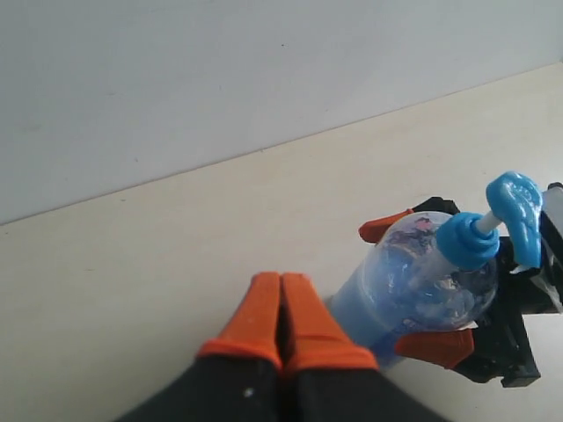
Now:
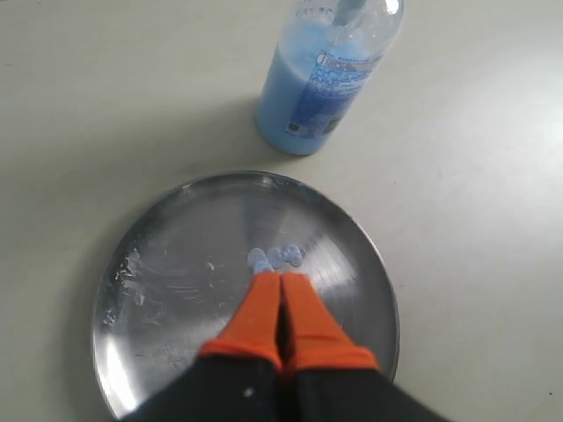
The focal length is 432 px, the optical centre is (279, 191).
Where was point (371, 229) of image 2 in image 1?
out of view
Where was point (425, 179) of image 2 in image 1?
[508, 403]
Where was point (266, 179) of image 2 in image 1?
hidden
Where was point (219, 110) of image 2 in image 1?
hidden
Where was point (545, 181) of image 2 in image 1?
out of view
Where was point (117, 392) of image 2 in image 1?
out of view
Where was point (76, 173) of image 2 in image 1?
[138, 398]
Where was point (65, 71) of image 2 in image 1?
[138, 274]
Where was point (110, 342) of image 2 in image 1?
out of view
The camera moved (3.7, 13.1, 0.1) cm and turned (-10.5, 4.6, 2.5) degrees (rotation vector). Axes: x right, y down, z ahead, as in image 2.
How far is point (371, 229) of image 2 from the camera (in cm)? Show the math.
In image 1: out of view, so can't triangulate
Depth by eye ≈ 44.2 cm
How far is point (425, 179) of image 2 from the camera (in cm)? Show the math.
In image 1: (508, 403)
Lens distortion: small
With the camera's turn undone = (508, 403) rotated by (10.5, -4.6, -2.5) degrees = (459, 298)
Parallax in y = 298 - 179 = 119 px
Pixels from centre = 298 - 191 = 107 px
Depth = (focal length * move down - pixels from centre * move ahead) / parallax = (432 * 13.1 - 107 * 0.1) / 119 = (5659.2 - 10.7) / 119 = 5648.5 / 119 = 47.5 cm
